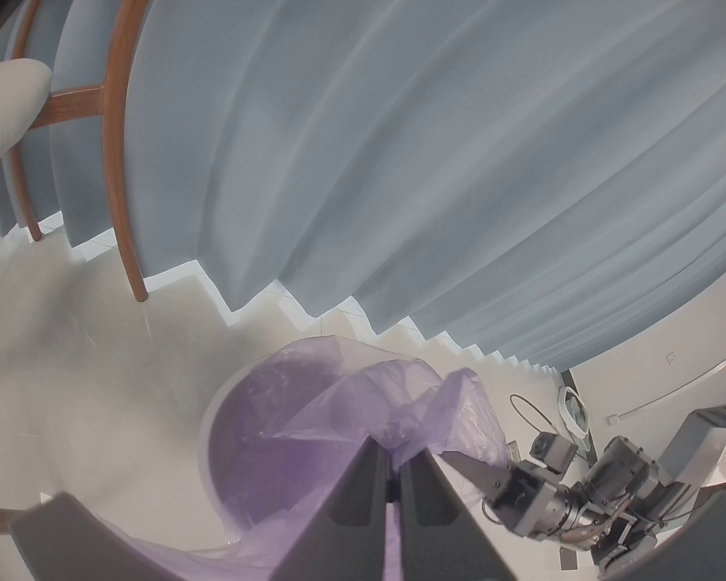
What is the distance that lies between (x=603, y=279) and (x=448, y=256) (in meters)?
0.610

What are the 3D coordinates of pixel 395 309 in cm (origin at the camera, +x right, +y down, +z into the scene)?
(8.6, 5.0, 62.0)

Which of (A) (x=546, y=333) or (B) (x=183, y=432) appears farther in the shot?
(A) (x=546, y=333)

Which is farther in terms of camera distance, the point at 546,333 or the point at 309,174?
the point at 546,333

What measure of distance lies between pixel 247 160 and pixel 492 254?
1.497 feet

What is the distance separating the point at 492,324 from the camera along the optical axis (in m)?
0.754

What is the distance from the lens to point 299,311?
1.984 ft

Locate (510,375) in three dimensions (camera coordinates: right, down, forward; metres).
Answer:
(0.739, 0.425, 1.018)

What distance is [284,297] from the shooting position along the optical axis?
1.956ft

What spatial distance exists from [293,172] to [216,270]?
300 millimetres

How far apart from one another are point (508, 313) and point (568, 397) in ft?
4.698

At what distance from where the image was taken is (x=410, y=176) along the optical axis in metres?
0.325

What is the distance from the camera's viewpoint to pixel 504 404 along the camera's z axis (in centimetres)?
87.1

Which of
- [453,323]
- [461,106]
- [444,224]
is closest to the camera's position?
[461,106]

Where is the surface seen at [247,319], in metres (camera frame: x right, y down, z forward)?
(-0.261, 0.063, 0.516)

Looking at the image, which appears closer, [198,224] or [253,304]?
[198,224]

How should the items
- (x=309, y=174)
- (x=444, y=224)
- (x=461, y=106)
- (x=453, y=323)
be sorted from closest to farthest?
(x=461, y=106) < (x=309, y=174) < (x=444, y=224) < (x=453, y=323)

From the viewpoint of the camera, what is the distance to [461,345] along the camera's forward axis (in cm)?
87.2

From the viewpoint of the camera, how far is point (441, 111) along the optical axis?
25.0 cm

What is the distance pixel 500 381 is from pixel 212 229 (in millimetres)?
1184

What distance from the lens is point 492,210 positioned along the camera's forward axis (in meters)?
0.390

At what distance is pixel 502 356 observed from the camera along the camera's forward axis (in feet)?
3.477

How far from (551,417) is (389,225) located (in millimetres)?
1566
